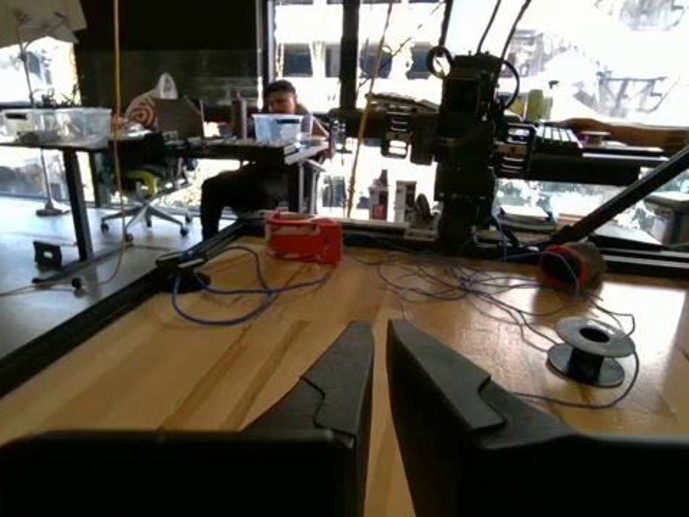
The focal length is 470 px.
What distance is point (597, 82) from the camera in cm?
297.7

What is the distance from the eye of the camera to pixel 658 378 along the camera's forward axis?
0.440m

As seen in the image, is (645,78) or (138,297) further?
(645,78)

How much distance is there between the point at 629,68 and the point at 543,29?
1.884ft

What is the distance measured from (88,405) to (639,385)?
47.9cm

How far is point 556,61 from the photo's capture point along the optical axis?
9.841ft

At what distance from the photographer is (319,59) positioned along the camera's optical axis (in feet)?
11.426

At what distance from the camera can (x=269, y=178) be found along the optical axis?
102.65 inches

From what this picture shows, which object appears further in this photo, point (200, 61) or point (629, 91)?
point (200, 61)

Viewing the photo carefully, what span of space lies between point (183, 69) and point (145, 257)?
166.2cm

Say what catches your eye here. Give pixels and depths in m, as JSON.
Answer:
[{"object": "disc", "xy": [589, 349], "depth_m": 0.422}]

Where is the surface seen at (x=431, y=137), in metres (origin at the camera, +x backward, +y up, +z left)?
(-0.572, 0.148, -0.105)

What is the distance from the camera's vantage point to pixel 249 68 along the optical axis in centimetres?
374.6

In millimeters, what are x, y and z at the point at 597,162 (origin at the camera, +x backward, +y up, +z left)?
(-1085, 219, -581)

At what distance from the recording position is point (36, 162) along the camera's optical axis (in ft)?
14.274

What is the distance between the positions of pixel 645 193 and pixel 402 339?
71.9 centimetres

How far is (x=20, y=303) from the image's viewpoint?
255.2 cm
